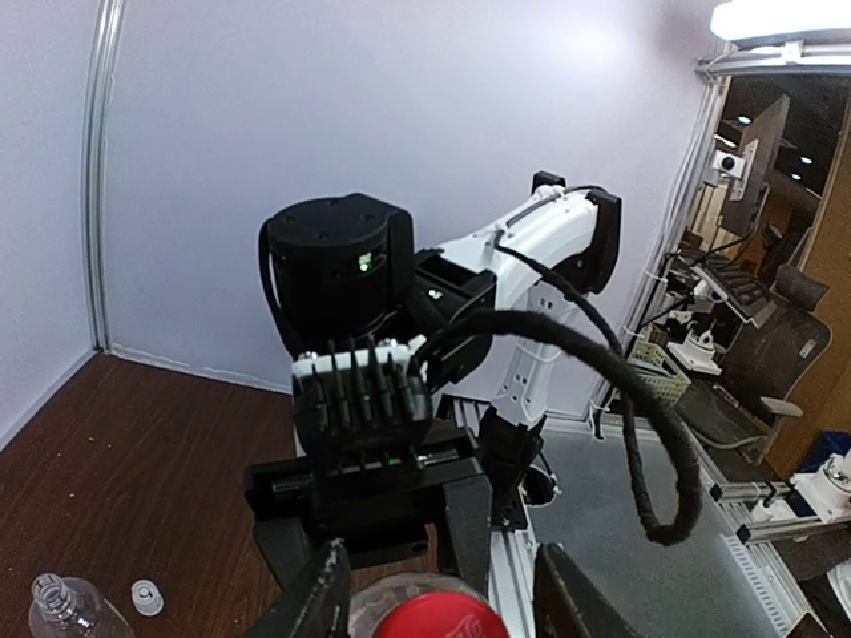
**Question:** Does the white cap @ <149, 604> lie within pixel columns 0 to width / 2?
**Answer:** Yes

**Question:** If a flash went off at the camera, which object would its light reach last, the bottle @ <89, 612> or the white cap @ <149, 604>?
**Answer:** The white cap

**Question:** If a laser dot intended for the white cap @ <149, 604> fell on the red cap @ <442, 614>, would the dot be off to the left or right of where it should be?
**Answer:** Right

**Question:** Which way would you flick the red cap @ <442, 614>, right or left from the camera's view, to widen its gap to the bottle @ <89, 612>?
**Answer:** Right

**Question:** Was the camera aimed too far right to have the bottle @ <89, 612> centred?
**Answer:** Yes

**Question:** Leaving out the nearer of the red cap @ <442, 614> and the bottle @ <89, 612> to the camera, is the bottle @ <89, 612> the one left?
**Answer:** Yes

